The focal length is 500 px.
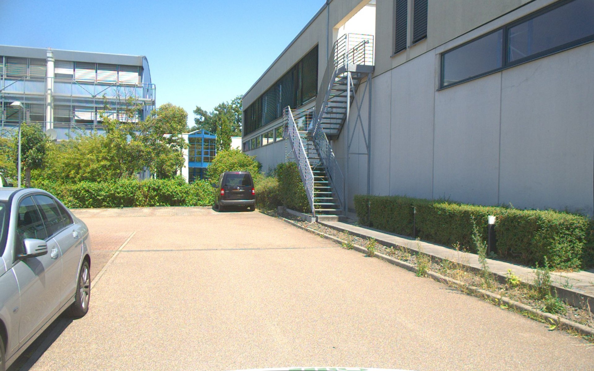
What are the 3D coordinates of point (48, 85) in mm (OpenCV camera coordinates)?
(-18136, -6582, 35698)

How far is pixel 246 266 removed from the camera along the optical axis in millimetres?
9046

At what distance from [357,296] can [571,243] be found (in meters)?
3.61

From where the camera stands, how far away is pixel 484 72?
1374cm

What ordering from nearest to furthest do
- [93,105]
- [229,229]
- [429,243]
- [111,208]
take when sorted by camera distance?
[429,243] → [229,229] → [111,208] → [93,105]

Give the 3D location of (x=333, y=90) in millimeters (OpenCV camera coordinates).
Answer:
(1438, -3944, 22420)

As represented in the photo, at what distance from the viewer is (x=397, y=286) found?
24.8 ft

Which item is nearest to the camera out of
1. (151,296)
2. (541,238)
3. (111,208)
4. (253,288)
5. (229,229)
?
(151,296)

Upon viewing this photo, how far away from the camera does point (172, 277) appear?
8.14 m

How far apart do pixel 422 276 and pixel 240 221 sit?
11.4 meters

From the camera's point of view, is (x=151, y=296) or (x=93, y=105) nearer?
(x=151, y=296)

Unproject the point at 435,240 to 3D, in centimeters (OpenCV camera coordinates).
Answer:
(301, 125, 1123)

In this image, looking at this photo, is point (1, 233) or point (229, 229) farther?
point (229, 229)

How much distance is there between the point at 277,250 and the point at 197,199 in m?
17.0

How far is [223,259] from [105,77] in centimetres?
3718

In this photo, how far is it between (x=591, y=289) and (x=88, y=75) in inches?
1459

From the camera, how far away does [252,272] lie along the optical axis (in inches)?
338

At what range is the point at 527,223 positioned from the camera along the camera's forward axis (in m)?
8.34

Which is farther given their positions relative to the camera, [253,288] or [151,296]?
[253,288]

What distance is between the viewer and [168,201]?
27258 millimetres

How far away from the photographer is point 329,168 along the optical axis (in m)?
19.2

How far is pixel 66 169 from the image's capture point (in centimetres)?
2668

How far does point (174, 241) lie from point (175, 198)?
47.2 ft
